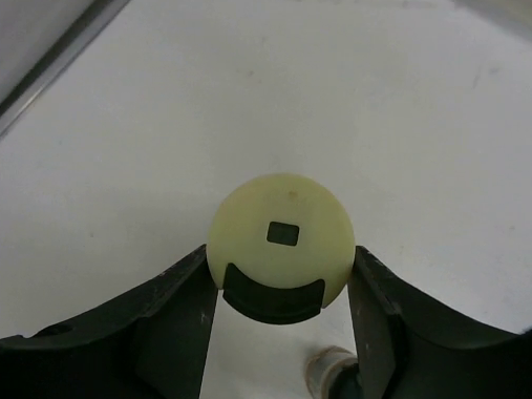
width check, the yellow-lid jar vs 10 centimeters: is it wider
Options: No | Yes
No
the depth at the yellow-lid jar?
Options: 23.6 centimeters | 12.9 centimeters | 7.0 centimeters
12.9 centimeters
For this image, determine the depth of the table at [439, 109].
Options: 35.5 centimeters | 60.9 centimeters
35.5 centimeters
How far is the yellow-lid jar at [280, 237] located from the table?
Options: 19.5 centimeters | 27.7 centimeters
27.7 centimeters
